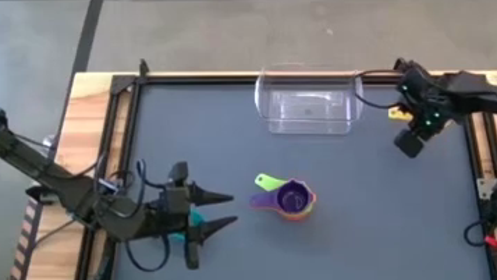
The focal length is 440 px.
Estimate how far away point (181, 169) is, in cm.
78.2
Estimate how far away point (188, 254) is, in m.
0.714
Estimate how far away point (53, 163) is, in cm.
72.5
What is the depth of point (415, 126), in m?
0.994
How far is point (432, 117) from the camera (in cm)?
91.4
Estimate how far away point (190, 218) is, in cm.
77.0
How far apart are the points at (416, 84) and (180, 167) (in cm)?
48.7
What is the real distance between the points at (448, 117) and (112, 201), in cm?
63.5
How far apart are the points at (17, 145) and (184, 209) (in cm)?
29.1
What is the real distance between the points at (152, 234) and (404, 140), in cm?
55.8
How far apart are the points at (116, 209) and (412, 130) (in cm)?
64.2
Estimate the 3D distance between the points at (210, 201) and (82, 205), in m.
0.209
